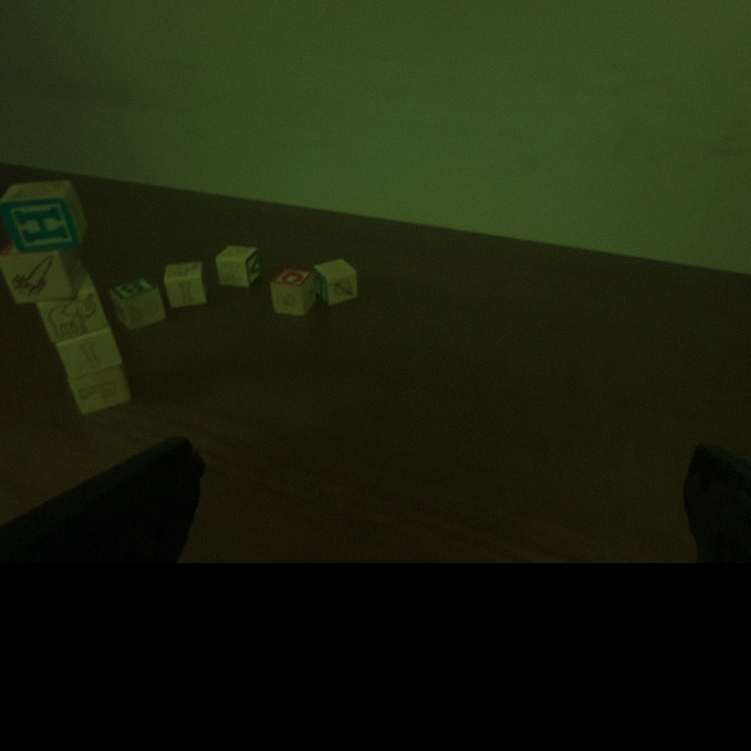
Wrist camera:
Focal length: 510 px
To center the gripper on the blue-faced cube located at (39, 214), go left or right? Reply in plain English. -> Relative to the end effector, the blue-faced cube located at (39, 214) falls on the left.
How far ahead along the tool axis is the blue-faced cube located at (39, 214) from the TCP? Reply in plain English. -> The gripper's remaining advance to be level with the blue-faced cube located at (39, 214) is 7.6 inches.
